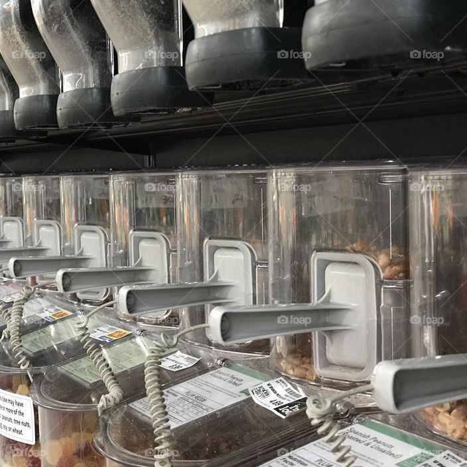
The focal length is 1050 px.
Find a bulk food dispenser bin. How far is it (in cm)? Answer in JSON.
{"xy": [213, 251], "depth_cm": 166.2}
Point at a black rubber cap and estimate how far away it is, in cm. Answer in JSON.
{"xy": [247, 59], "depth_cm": 114.1}
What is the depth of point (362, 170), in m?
1.402
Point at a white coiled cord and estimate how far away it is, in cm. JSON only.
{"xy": [99, 361], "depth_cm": 166.9}
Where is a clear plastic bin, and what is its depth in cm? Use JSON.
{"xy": [339, 229], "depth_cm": 142.7}
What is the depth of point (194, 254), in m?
1.701
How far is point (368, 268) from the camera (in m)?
1.394
